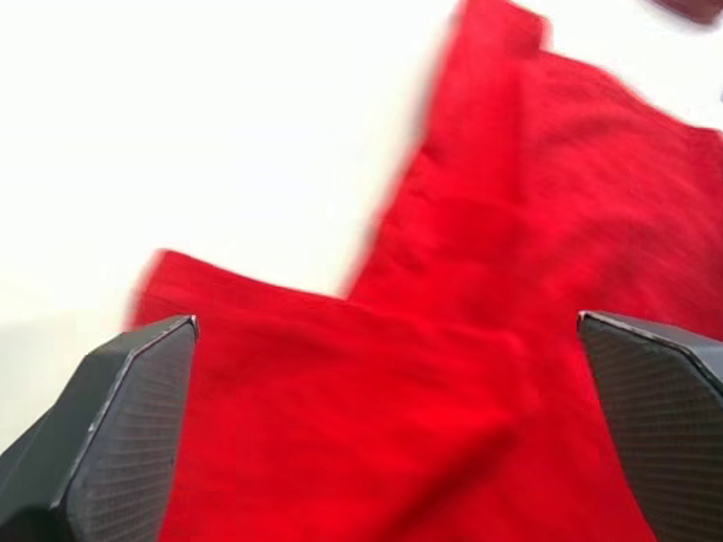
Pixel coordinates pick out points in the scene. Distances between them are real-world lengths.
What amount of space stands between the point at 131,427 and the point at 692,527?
7.2cm

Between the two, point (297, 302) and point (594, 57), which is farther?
point (594, 57)

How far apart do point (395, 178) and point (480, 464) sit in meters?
0.122

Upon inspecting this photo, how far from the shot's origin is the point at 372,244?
208mm

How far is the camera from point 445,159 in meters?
0.245

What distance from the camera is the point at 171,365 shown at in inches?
3.35

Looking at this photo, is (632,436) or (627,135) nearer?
(632,436)

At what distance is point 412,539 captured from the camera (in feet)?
0.470

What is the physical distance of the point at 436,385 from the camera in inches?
6.74

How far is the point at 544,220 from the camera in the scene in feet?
0.760

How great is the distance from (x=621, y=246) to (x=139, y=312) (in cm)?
19.4

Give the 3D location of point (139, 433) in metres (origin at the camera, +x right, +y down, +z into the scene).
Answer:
(-0.028, 0.021, 0.069)

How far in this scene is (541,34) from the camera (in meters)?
0.336

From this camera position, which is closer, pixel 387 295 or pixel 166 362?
pixel 166 362

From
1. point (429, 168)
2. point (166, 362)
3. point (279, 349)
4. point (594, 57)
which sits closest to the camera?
point (166, 362)

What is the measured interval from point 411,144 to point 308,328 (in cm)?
11.4

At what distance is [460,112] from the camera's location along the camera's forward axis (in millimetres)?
265

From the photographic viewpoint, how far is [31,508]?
51 millimetres

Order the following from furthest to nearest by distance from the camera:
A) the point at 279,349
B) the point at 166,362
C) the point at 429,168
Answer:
1. the point at 429,168
2. the point at 279,349
3. the point at 166,362

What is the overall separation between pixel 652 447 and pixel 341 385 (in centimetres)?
9.7

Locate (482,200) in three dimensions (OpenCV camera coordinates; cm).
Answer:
(4.9, -2.9, 23.5)

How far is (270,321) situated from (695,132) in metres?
0.285

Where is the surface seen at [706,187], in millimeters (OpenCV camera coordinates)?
(180, -43, 301)
